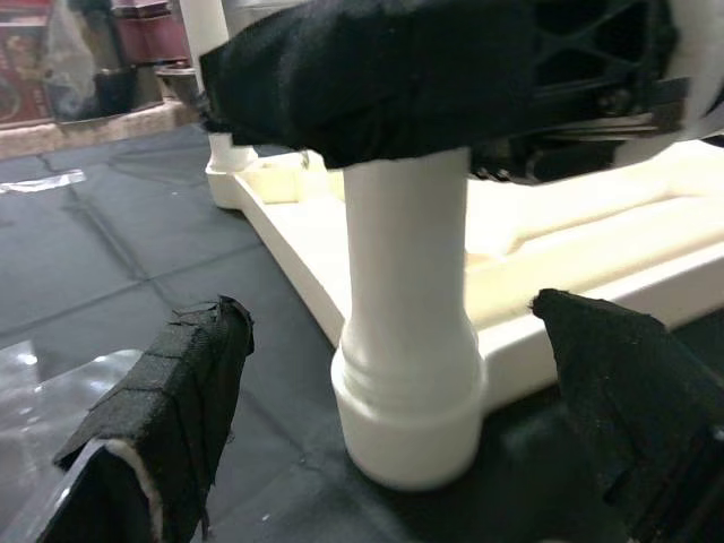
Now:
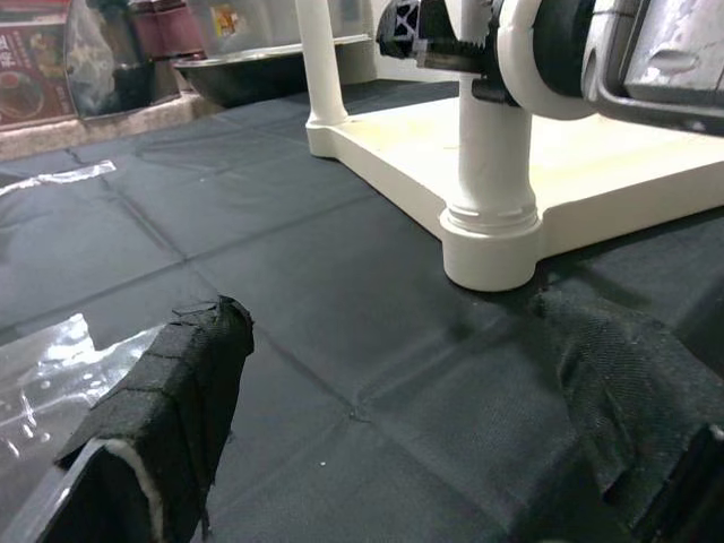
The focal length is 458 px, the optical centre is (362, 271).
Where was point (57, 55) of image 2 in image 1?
[35, 58]
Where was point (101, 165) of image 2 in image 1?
[70, 174]
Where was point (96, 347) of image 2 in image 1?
[40, 377]
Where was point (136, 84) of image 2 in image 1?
[117, 89]
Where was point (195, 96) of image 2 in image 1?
[177, 104]
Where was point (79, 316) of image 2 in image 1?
[28, 341]
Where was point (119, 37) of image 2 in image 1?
[101, 42]
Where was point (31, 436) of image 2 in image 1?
out of view
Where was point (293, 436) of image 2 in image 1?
[239, 482]
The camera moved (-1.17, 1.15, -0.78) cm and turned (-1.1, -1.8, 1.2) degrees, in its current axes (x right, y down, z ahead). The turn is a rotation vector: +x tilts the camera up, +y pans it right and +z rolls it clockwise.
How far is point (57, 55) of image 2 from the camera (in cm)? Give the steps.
Match in image 1: (35, 58)
Lens distortion: small
Corrected for the turn = (35, 58) rotated by (1.1, 1.8, -1.2) degrees = (49, 59)
Disparity in x = 49 − 57 = -8 px, too small to triangulate
Depth by eye ≈ 95.4 cm
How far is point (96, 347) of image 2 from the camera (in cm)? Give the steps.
Match in image 1: (40, 377)
Lens distortion: small
Corrected for the turn = (40, 377) rotated by (1.1, 1.8, -1.2) degrees = (64, 372)
Disparity in x = 64 − 96 = -32 px
Pixels from centre = 64 − 362 = -298 px
Depth = (focal length × move right − pixels from centre × move ahead) ÷ disparity = (458 × (-1.17) − (-298) × (-0.78)) ÷ (-32) = (-535.86 − 232.44) ÷ (-32) = -768.3 ÷ (-32) = 24.0 cm
